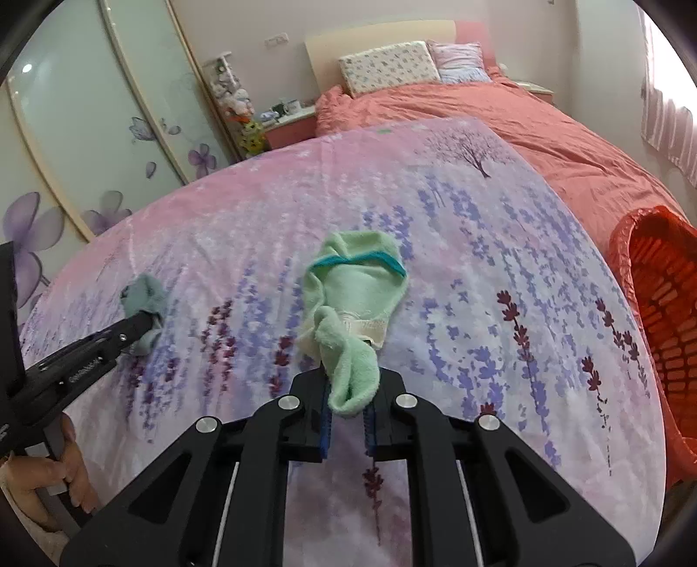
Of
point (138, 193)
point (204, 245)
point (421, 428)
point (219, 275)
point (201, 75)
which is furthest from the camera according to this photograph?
point (201, 75)

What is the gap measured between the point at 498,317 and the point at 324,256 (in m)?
0.106

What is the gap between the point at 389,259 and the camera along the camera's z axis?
0.151m

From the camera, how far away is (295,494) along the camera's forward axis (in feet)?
0.299

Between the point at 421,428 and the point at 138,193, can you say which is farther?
the point at 138,193

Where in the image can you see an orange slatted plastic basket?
(662, 305)

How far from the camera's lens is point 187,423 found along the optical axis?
12.3 cm

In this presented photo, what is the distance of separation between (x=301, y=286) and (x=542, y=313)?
5.71 inches

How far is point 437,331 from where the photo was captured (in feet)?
0.420

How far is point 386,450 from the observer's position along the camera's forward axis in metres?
0.063

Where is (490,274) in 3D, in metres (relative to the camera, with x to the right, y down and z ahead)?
(0.083, -0.005, 0.140)

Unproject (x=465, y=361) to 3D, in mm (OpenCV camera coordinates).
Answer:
(55, 36, 114)

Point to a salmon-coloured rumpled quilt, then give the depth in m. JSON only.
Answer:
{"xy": [501, 109], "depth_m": 0.984}

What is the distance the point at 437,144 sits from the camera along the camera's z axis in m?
0.258

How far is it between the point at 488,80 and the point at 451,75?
29.0 centimetres

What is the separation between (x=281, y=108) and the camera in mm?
1682

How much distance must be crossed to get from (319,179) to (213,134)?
79.75 inches

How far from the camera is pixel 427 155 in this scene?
244mm

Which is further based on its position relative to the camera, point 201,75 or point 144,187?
point 201,75

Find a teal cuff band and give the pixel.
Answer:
(350, 259)
